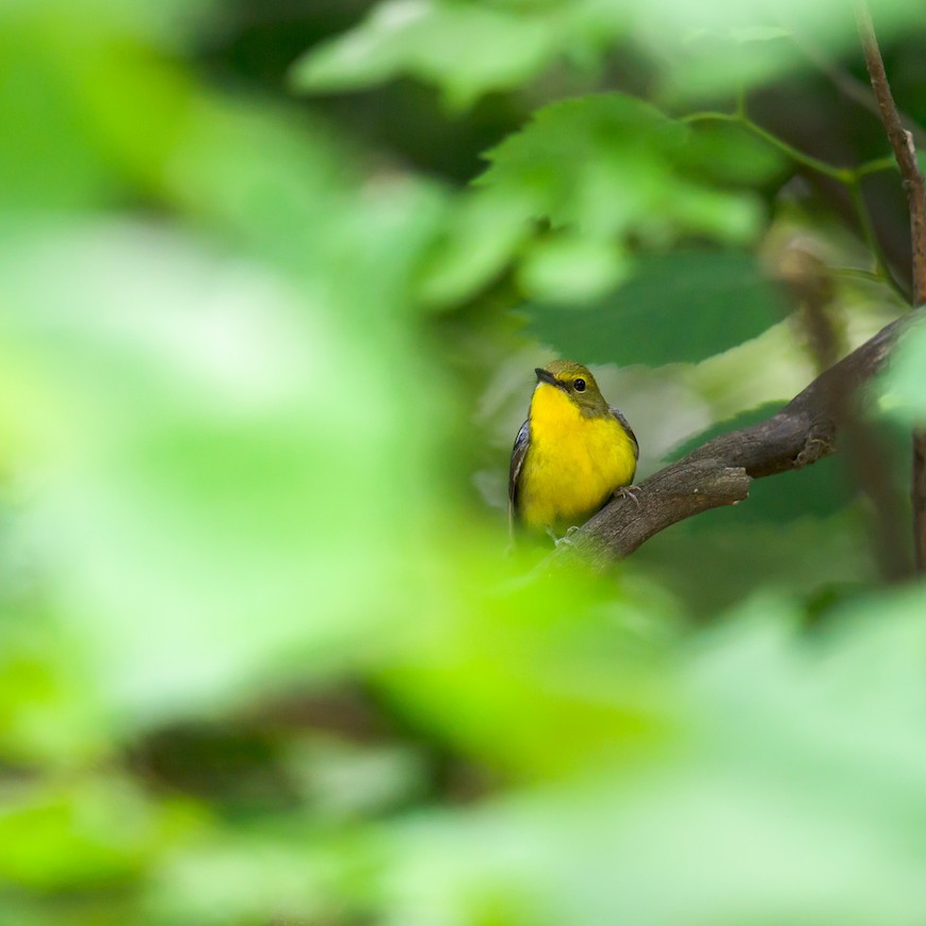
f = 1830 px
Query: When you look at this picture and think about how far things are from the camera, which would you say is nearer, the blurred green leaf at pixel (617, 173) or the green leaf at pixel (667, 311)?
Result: blurred green leaf
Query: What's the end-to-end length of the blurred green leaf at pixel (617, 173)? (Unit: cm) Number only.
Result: 10.3
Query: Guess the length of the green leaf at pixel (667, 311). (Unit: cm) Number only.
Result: 11.3
